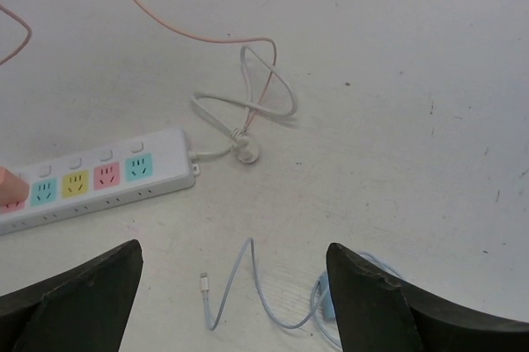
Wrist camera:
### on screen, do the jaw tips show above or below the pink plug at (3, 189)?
Below

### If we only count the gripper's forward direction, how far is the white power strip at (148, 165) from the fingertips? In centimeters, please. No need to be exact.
23 cm

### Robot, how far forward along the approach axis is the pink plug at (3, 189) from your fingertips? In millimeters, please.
190 mm

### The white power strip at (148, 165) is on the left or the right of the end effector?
Left

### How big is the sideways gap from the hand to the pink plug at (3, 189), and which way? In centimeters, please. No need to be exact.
28 cm to the left

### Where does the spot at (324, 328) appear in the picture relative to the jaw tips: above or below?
Below

